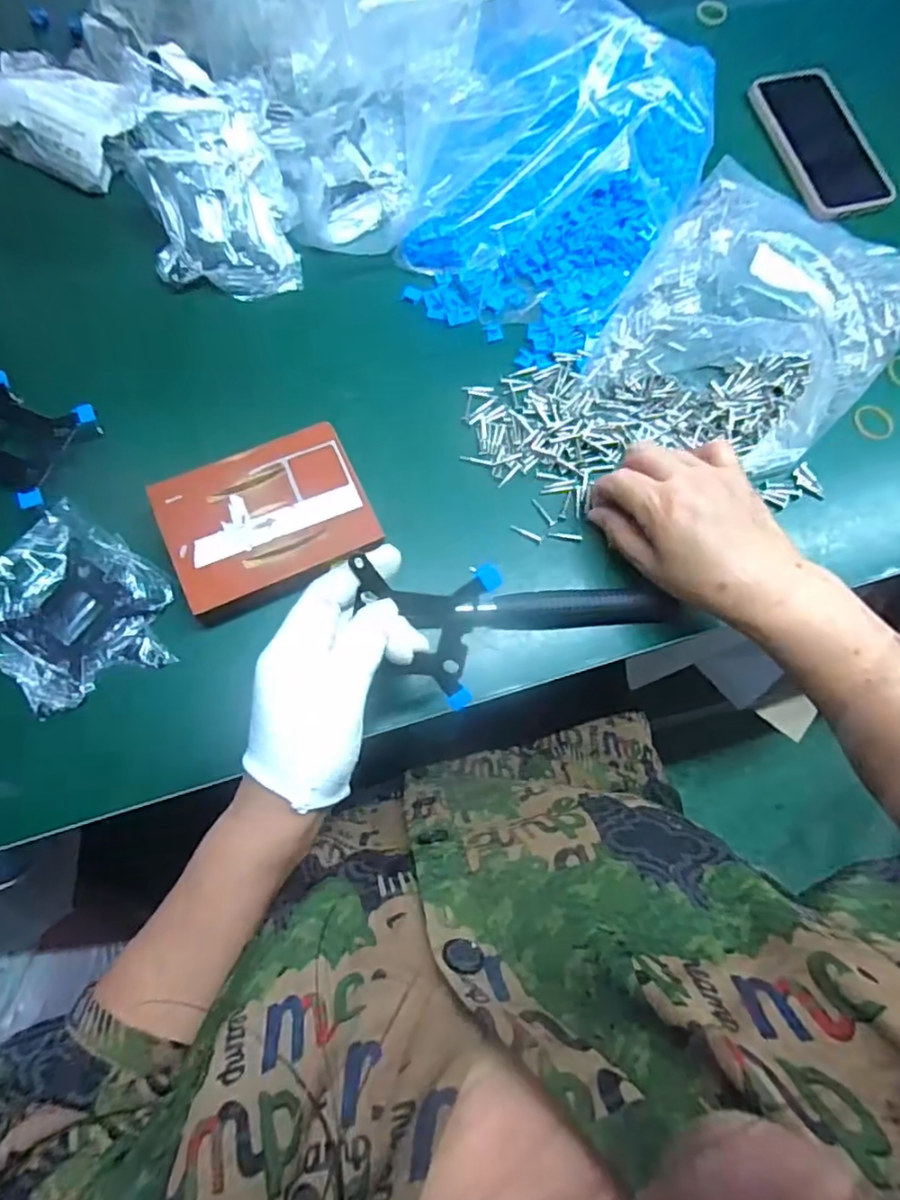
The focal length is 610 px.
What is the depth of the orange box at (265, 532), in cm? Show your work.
Edges: (169, 556), (359, 479)
True size across the line of sight ≈ 14.5 cm
Size in pixels = √((359 − 169)² + (556 − 479)²) = 205 px
Depth = focal length × true size / size in pixels = 610 × 14.5 / 205 = 43.1 cm
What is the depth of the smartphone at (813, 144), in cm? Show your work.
Edges: (780, 74), (860, 213)
True size across the line of sight ≈ 14.8 cm
Size in pixels = √((860 − 780)² + (213 − 74)²) = 160 px
Depth = focal length × true size / size in pixels = 610 × 14.8 / 160 = 56.4 cm
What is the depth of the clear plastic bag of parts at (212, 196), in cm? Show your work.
Edges: (184, 96), (235, 299)
True size across the line of sight ≈ 17.1 cm
Size in pixels = √((235 − 184)² + (299 − 96)²) = 209 px
Depth = focal length × true size / size in pixels = 610 × 17.1 / 209 = 49.9 cm
